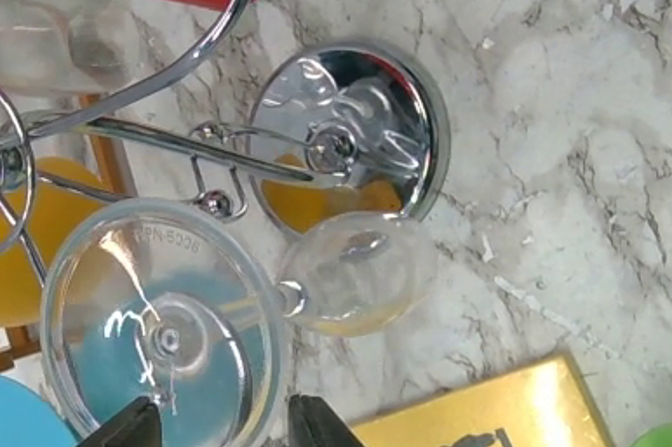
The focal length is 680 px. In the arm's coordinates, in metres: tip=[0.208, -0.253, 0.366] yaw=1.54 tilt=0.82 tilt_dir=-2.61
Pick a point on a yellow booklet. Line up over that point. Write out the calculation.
Yellow booklet: pixel (504, 442)
Where the gripper would land: (245, 400)
Gap right in the picture ≈ 0.007 m
Gap up in the picture ≈ -0.123 m
Picture right, in the arm's axes = (cos(yaw), sin(yaw)) = (cos(1.54), sin(1.54)) = (0.031, 1.000)
Picture up, in the arm's axes = (-sin(yaw), cos(yaw)) = (-1.000, 0.031)
Move = gap right * picture right + gap up * picture up = 0.007 * (0.031, 1.000) + (-0.123) * (-1.000, 0.031) = (0.123, 0.003) m
Goal = tip + move = (0.208, -0.253) + (0.123, 0.003) = (0.331, -0.250) m
Length of the move = sqrt(0.123^2 + 0.003^2) = 0.123 m
Lined up before moving (within 0.02 m)? 0.123 >= 0.02, so no
